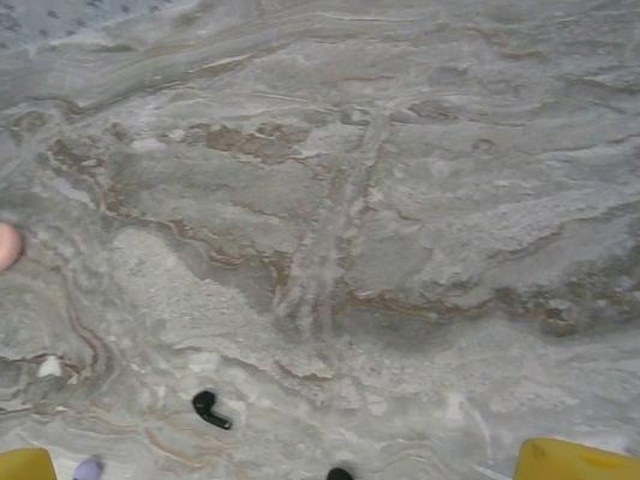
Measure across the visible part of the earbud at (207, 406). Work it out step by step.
True size: about 2.6 cm
Edges: (199, 392), (218, 426)
Size in the image = sqrt((218 - 199)^2 + (426 - 392)^2) = 39 px
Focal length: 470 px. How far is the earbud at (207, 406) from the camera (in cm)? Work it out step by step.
Depth = focal length * true size / size in the image = 470 * 2.6 / 39 = 31.3 cm
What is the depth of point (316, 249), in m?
0.350
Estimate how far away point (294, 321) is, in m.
0.332
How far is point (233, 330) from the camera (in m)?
0.342
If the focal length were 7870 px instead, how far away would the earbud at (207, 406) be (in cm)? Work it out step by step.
Depth = focal length * true size / size in the image = 7870 * 2.6 / 39 = 524.7 cm
